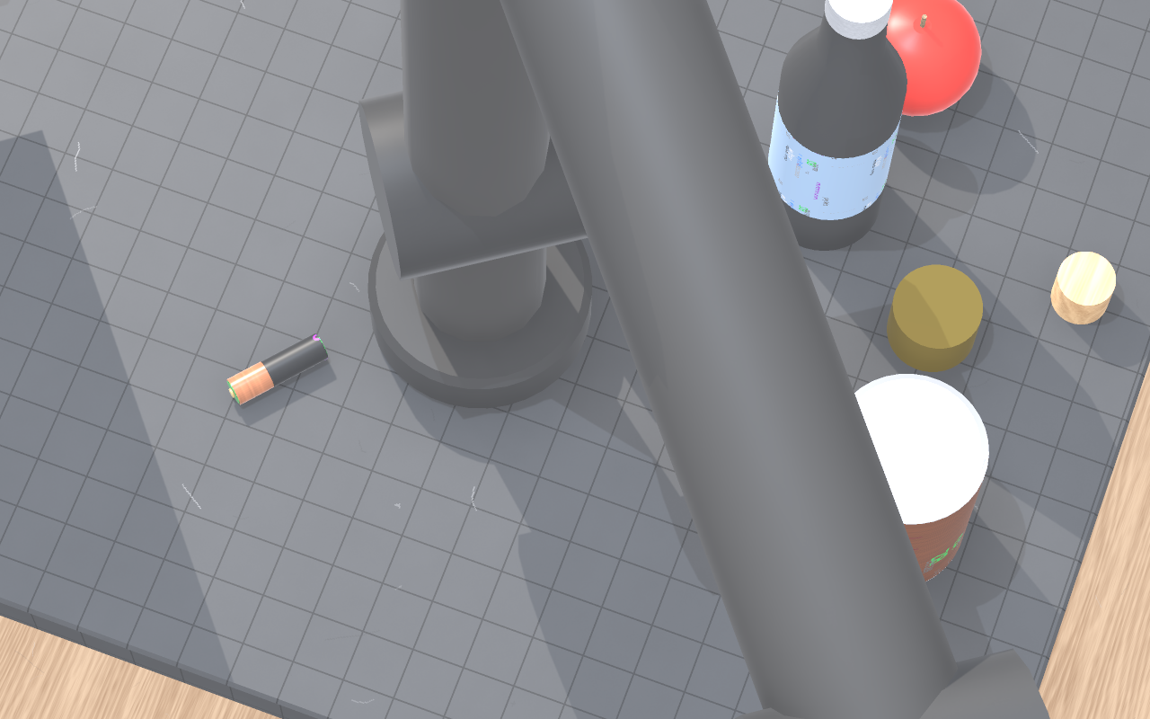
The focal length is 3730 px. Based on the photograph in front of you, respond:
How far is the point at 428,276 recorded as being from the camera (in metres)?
1.774

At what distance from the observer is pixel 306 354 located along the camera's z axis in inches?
72.58

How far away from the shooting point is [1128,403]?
1854 mm

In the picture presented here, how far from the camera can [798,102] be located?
5.743ft

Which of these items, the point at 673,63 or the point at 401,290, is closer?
the point at 673,63

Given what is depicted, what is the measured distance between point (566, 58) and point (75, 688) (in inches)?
52.51

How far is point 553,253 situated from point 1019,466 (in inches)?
9.95

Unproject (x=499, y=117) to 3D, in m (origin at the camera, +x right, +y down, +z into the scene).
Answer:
(-0.032, -0.101, 1.547)

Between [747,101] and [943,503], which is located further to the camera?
[747,101]

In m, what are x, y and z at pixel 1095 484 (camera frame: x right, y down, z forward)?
(0.257, 0.062, 1.839)

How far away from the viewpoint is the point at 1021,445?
1.846m

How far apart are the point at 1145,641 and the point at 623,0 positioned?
4.477ft

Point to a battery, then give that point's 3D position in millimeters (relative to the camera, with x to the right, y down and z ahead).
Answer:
(277,368), at (-147, 5, 1840)

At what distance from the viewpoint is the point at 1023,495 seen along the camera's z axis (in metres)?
1.836

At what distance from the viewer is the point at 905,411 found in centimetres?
173.4

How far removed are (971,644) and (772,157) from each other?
25.7cm

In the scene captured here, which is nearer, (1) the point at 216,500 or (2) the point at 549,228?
(2) the point at 549,228

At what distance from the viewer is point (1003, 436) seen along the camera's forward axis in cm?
184.7
